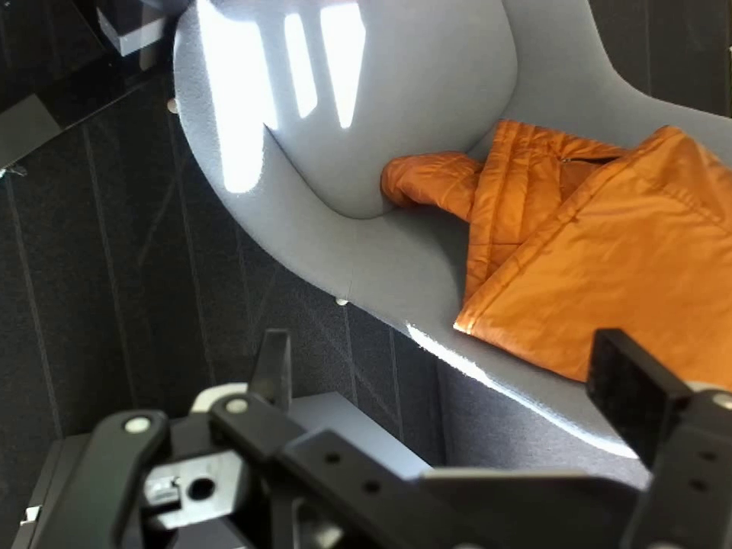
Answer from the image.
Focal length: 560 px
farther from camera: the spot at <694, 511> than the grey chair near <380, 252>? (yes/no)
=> No
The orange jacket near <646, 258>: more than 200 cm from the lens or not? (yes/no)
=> No
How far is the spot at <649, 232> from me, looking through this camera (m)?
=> About 0.644 m.
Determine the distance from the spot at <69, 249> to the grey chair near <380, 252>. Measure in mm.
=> 668 mm
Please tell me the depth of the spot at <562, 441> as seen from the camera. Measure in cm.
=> It's roughly 96.3 cm from the lens.
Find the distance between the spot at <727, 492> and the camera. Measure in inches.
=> Around 3.4 in.
